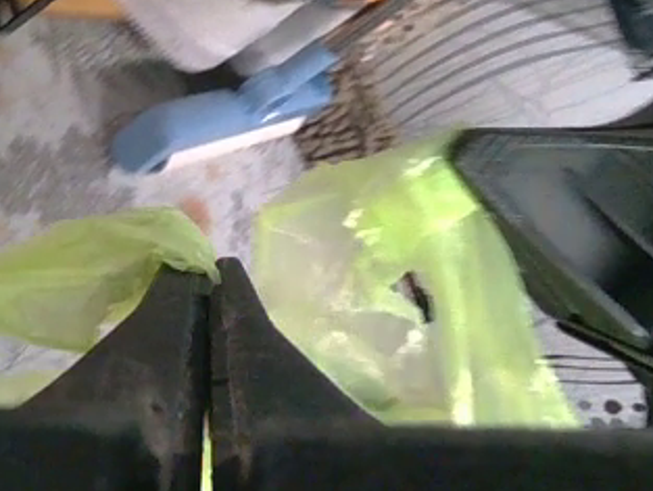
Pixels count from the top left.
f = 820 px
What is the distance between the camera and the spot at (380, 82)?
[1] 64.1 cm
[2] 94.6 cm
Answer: [2] 94.6 cm
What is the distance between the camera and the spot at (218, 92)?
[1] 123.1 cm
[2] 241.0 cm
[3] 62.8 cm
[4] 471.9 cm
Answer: [3] 62.8 cm
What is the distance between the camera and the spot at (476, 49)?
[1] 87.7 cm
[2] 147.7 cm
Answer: [1] 87.7 cm
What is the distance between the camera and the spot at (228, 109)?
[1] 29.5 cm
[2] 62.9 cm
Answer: [2] 62.9 cm
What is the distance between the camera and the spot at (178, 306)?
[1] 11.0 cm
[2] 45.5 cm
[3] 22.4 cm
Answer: [1] 11.0 cm
